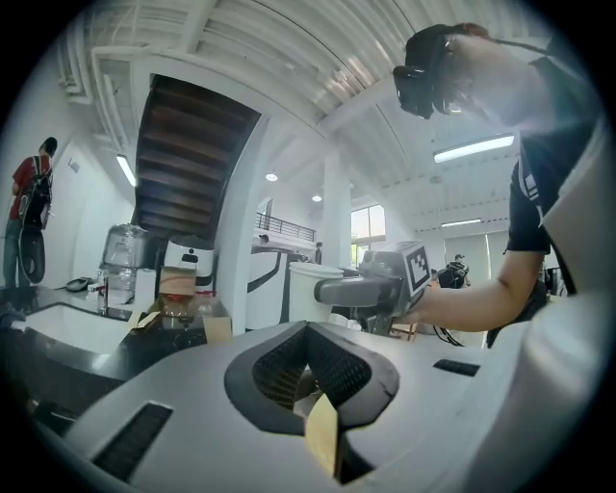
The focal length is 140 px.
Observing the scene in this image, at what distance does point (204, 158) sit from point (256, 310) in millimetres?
1832

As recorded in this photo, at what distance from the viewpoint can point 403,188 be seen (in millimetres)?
2335

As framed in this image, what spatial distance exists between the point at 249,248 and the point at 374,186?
92.40 inches

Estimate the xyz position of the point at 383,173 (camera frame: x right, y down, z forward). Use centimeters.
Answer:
(130.3, -132.1, 220.5)

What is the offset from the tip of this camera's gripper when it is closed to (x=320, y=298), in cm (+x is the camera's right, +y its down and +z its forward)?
(0.6, 0.2, 4.7)

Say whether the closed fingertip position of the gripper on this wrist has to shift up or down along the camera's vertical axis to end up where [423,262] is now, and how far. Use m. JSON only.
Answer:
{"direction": "up", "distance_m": 0.034}

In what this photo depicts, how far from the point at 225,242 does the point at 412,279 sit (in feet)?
5.122

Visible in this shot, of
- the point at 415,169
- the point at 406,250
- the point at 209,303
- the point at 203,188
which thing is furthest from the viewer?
the point at 415,169

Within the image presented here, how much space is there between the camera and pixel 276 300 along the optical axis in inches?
52.57

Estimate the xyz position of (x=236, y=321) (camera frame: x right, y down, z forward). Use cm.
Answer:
(-49.4, 49.0, 87.7)

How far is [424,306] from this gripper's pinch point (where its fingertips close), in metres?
0.204

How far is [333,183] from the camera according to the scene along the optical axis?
1.552 m

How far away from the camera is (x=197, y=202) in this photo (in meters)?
1.743

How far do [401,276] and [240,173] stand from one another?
6.172ft

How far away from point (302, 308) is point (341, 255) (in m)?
1.225

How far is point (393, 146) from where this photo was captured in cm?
161.5

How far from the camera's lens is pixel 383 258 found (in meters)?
0.210

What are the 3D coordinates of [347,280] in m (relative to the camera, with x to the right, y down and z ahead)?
(0.047, 0.037, 0.168)

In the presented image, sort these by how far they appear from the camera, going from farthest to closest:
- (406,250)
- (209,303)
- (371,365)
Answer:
(209,303) > (406,250) > (371,365)

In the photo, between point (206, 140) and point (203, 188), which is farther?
point (203, 188)

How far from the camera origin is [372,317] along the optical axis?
0.653ft

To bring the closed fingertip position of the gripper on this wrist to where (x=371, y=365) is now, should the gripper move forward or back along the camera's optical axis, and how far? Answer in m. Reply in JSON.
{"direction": "back", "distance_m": 0.054}

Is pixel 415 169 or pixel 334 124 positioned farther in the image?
pixel 415 169

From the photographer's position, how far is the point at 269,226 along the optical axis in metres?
6.620

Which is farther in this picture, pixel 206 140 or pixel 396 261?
pixel 206 140

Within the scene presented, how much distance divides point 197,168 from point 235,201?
0.815 metres

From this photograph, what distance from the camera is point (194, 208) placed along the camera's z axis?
1.750m
